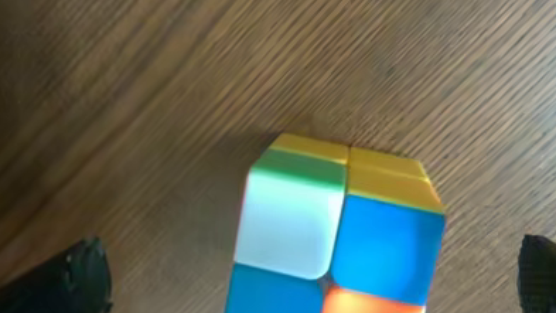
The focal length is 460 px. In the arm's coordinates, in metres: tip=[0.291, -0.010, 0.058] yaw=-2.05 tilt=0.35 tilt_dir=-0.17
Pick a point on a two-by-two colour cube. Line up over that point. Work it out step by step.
Two-by-two colour cube: at (336, 259)
Going straight down, the gripper lands at: (309, 231)
Offset right in the image ~ 0.007 m
Offset up in the image ~ -0.007 m
Image right, in the arm's axes = (cos(yaw), sin(yaw)) = (cos(-2.05), sin(-2.05)) = (-0.461, -0.887)
Image up, in the arm's axes = (-sin(yaw), cos(yaw)) = (0.887, -0.461)
Move = offset right * image right + offset up * image up = 0.007 * (-0.461, -0.887) + (-0.007) * (0.887, -0.461) = (-0.009, -0.003) m
New position = tip + move = (0.291, -0.010) + (-0.009, -0.003) = (0.282, -0.013) m
Length of the move = sqrt((-0.009)**2 + (-0.003)**2) = 0.009 m
Lined up before moving (within 0.02 m)? 0.009 < 0.02, so yes
